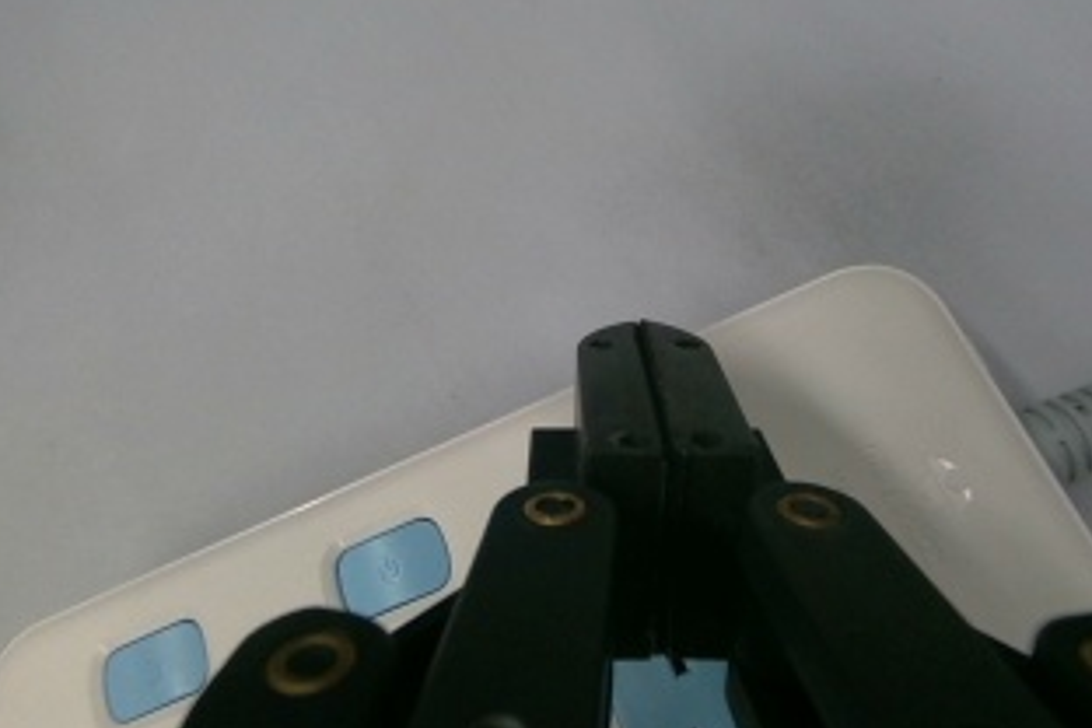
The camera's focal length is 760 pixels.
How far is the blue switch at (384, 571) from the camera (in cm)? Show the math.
Actual span ≈ 1.8 cm
Edge pixels: (342, 590), (445, 546)
Apparent span = √((445 - 342)² + (590 - 546)²) = 112 px
Distance from the camera = focal length × actual span / apparent span = 760 × 1.8 / 112 = 12.2 cm
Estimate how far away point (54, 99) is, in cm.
21.2
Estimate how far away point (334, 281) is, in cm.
17.0
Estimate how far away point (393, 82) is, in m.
0.185
